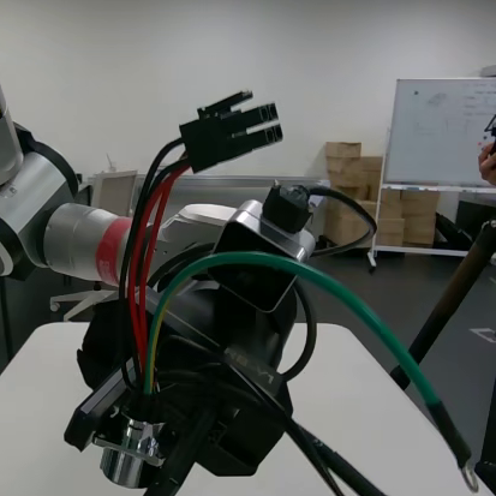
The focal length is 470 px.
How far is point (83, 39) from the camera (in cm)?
449.4
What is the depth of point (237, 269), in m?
0.233
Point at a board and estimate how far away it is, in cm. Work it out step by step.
Location: (430, 131)
Edge pixels: (438, 183), (442, 79)
Size in the image = sqrt((442 - 438)^2 + (183 - 79)^2) = 104 px
Actual size: about 90.2 cm
Distance from the camera = focal length * actual size / size in the image = 470 * 90.2 / 104 = 407.6 cm
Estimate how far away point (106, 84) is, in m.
4.620
